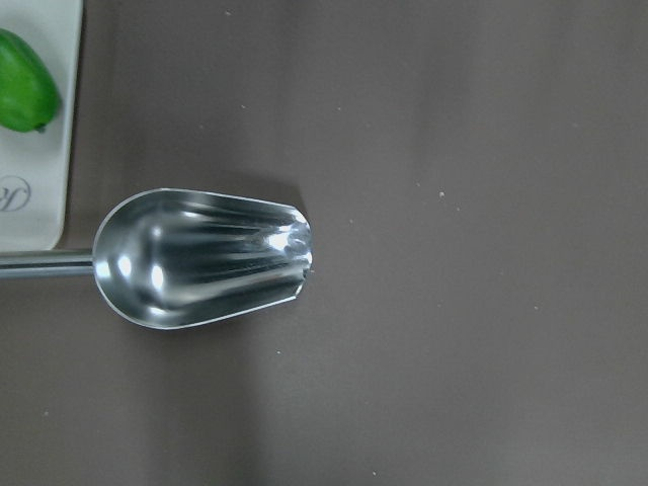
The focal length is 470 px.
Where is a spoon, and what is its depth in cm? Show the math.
Position in the image: (178, 258)
Edges: (155, 189), (155, 328)
Apparent size = 328 - 189 = 139 px
True size ≈ 9.9 cm
Distance from the camera = focal length * true size / apparent size = 470 * 9.9 / 139 = 33.5 cm
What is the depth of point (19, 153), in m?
0.34
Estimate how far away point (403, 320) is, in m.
0.37
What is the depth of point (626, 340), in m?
0.38
